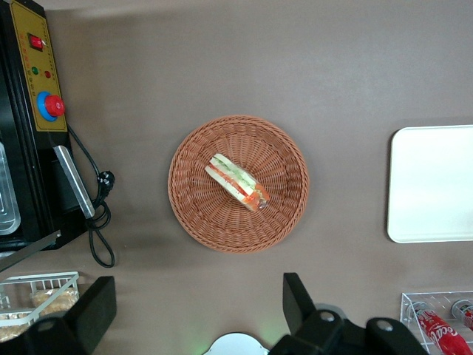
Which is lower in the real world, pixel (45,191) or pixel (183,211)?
pixel (183,211)
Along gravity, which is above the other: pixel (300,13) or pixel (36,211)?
pixel (36,211)
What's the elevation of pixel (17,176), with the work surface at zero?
14.2 cm
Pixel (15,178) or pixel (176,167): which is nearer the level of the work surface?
pixel (176,167)
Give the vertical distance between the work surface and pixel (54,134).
6.1 cm
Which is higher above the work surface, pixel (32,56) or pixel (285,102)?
pixel (32,56)
